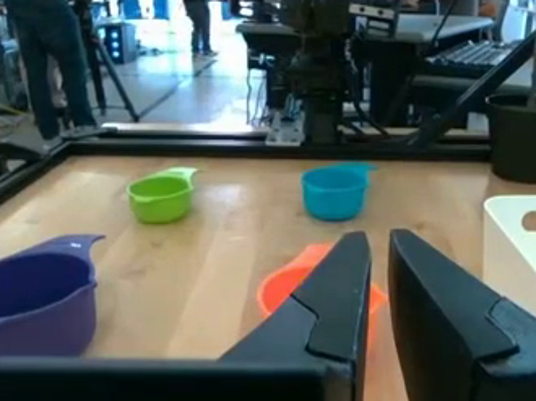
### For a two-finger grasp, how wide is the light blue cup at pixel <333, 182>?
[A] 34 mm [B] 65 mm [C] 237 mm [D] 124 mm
[B]

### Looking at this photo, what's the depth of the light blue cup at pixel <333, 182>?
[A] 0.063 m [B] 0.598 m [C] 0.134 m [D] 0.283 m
[B]

